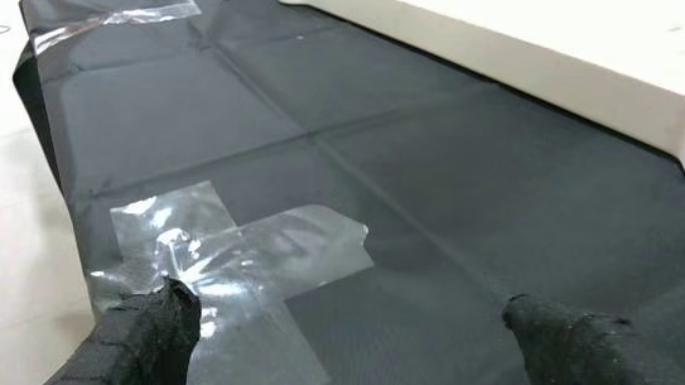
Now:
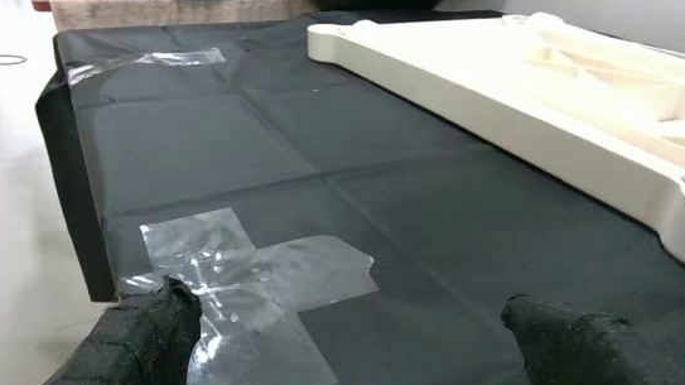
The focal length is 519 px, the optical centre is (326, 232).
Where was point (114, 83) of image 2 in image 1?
[82, 49]
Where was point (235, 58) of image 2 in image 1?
[211, 9]
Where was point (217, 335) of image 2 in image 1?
hidden
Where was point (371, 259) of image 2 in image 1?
[365, 228]
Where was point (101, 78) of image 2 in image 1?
[68, 45]
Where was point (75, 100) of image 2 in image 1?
[41, 71]
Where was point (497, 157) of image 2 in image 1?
[502, 96]
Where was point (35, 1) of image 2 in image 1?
out of view
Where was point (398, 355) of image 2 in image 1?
[397, 341]
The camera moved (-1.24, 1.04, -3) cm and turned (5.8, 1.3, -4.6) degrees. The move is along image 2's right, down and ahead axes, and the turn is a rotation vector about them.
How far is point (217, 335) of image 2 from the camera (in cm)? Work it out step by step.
Same point in image 1: hidden, so can't triangulate
Depth by eye ~ 23.1 cm
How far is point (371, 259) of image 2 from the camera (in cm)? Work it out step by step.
Same point in image 1: (365, 228)
Lens distortion: small
Without the rotation = (365, 228) rotated by (-5.8, -1.3, 4.6) degrees = (351, 283)
Shift in y = 283 - 259 = 24 px
Pixels from centre = 283 - 232 = 51 px
Depth = (focal length * move down - pixels from centre * move ahead) / shift = (519 * 1.04 - 51 * (-3)) / 24 = (539.76 - (-153)) / 24 = 692.76 / 24 = 28.9 cm
